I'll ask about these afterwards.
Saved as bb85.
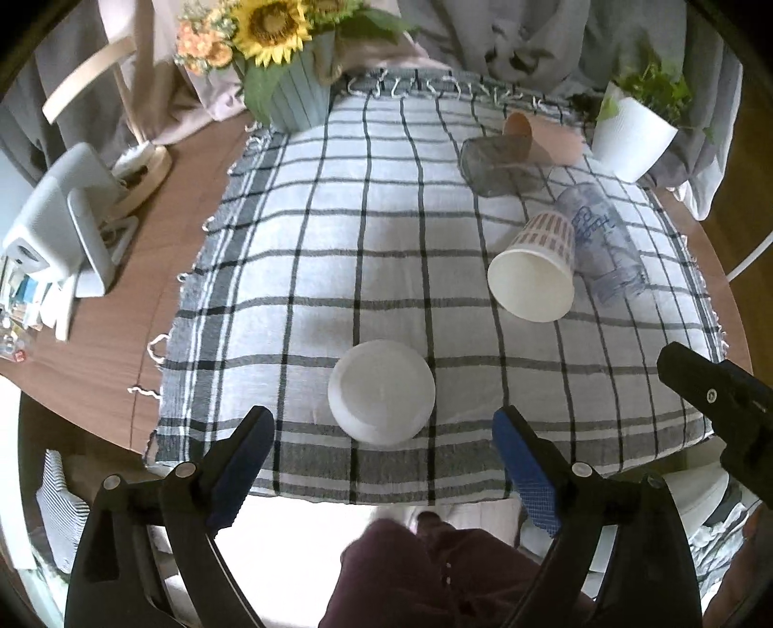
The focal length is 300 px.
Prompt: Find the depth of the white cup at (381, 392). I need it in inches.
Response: 6.3

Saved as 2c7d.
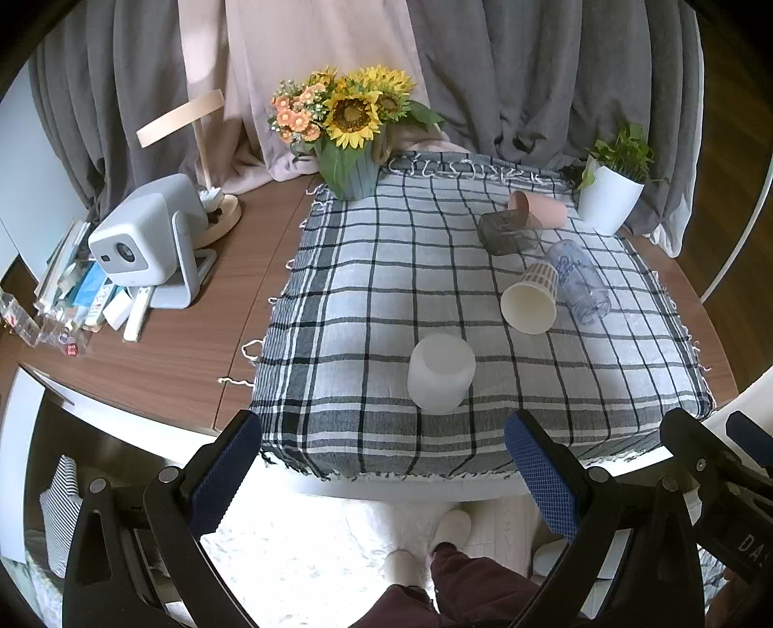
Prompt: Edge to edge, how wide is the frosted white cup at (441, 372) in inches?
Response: 2.5

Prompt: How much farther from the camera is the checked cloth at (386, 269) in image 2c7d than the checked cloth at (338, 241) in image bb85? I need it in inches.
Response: 6.0

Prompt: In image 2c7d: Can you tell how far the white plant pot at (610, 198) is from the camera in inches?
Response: 16.9

